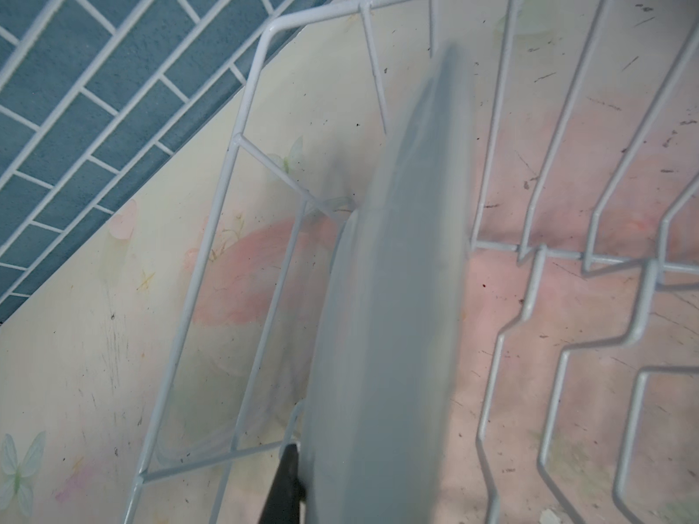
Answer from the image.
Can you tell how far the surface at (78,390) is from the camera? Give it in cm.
29.2 cm
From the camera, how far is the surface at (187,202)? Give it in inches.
12.0 in
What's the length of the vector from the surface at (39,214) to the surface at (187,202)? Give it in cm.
21.6 cm
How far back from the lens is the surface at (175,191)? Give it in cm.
31.5 cm
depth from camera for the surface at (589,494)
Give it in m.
0.154 m
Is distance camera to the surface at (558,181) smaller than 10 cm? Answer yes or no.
no
